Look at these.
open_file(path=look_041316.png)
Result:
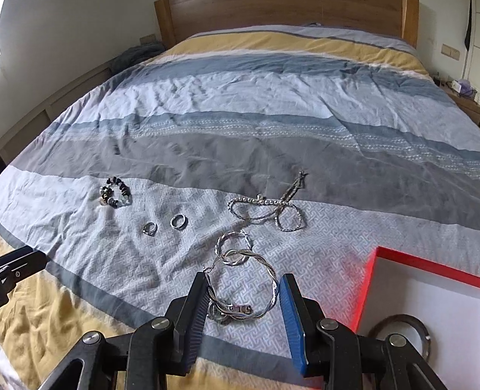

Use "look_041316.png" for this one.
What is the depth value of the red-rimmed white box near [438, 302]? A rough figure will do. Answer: About 161 mm.
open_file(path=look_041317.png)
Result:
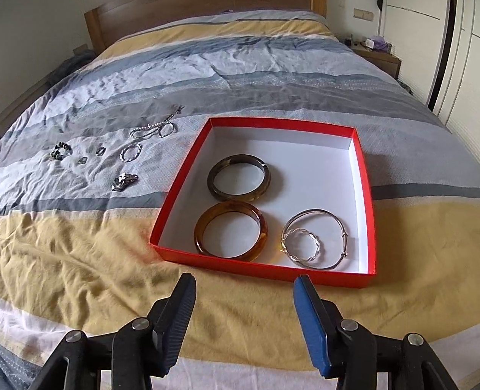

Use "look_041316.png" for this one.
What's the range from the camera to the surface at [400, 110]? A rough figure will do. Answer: Around 479 mm.
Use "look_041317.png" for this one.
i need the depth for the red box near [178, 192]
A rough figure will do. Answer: About 255 mm from the camera.
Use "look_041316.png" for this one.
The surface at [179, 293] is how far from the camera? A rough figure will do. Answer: Close to 223 mm.
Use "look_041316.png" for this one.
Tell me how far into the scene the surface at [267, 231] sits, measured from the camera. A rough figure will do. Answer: 264 mm from the camera.
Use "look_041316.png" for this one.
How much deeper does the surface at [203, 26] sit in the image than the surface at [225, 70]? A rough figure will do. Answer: It's 600 mm farther away.
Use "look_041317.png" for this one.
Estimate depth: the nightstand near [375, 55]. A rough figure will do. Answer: Somewhere near 1204 mm.
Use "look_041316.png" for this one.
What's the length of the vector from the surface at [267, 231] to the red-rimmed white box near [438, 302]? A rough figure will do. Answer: It comes to 216 mm.
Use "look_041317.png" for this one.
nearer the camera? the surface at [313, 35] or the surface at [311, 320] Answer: The surface at [311, 320] is closest.
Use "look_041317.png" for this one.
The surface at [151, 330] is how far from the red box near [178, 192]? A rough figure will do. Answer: Approximately 198 mm.
